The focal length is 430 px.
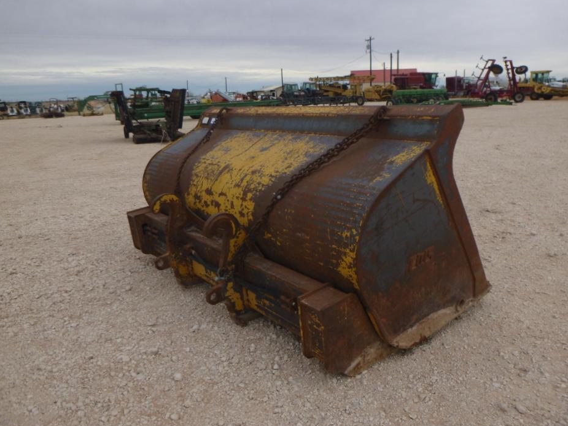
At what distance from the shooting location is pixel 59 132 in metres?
17.2

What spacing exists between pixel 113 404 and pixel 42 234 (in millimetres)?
3079

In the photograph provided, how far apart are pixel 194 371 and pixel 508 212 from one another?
3804 mm

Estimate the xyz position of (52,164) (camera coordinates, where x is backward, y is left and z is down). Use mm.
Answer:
(-9132, 4853, -1014)

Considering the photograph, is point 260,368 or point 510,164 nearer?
point 260,368

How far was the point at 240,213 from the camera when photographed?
2.62 m

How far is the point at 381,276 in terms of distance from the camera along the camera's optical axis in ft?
6.87

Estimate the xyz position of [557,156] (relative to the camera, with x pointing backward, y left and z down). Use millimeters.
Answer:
(-7495, -4845, -996)

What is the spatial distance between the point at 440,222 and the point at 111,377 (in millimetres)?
1958

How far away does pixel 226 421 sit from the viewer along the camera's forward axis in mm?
1977

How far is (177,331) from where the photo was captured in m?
2.71

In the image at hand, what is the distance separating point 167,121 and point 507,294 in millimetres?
9777

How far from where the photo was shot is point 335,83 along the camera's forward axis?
94.1 ft

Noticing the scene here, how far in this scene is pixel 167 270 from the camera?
11.8ft

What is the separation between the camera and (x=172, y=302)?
307 centimetres

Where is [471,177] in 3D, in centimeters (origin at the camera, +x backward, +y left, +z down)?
(-634, -279, -54)

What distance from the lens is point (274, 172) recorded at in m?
2.58

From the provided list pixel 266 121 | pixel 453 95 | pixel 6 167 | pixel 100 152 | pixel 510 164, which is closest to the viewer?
pixel 266 121

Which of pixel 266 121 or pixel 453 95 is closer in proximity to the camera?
pixel 266 121

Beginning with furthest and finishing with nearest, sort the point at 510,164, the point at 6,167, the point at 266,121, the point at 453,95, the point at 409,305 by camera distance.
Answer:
the point at 453,95 > the point at 6,167 > the point at 510,164 > the point at 266,121 > the point at 409,305

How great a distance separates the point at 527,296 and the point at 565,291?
0.94 ft

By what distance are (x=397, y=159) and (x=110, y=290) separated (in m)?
2.38

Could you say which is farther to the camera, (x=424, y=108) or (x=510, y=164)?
(x=510, y=164)
